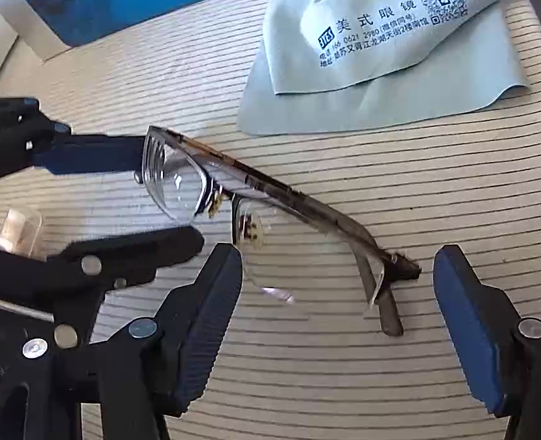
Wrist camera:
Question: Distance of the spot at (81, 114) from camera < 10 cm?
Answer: no

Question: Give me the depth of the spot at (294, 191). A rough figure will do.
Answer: 15 cm

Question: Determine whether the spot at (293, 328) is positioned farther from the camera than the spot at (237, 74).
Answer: no

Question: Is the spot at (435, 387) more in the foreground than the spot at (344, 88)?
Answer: yes

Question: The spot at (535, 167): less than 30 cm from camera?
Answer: yes

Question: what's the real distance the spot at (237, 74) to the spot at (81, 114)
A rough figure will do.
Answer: 12 cm

